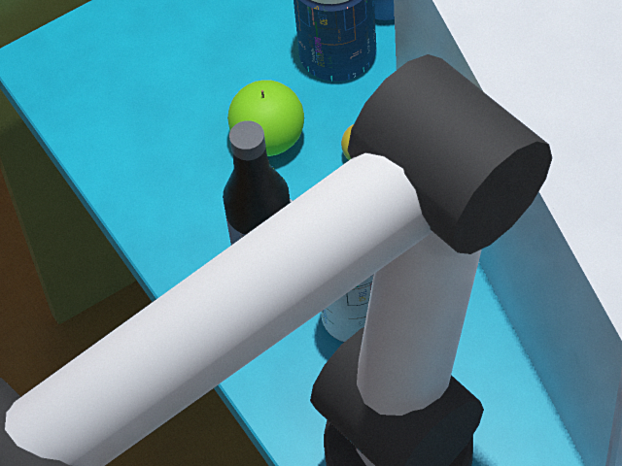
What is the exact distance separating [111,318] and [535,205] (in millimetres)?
1072

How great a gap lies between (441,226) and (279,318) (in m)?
0.14

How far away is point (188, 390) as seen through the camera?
54.93 inches

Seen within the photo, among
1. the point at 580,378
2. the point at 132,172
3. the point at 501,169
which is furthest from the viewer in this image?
the point at 132,172

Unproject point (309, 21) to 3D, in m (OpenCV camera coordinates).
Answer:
(-0.001, -0.208, 1.872)

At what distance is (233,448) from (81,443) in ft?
3.37

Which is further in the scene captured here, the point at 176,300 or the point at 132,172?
the point at 132,172

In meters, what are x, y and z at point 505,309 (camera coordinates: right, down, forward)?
(0.183, 0.072, 1.786)

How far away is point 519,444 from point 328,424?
0.17 meters

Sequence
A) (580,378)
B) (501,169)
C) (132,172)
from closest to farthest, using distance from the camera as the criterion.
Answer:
(501,169), (580,378), (132,172)

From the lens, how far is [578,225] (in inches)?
59.74

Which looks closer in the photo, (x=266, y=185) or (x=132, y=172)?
(x=266, y=185)

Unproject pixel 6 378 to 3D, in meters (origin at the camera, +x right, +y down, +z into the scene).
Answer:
(-0.397, 0.190, 2.485)

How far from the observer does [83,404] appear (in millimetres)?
1389

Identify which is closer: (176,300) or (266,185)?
(176,300)

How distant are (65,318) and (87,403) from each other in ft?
3.76

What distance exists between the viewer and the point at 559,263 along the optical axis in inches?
61.17

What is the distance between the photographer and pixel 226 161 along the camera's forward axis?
1.90 meters

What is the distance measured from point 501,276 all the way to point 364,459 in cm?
22.2

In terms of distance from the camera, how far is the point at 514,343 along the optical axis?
1.77 m

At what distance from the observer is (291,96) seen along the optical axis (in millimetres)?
1867

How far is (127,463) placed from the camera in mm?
2408

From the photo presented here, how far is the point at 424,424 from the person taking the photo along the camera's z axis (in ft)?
5.16
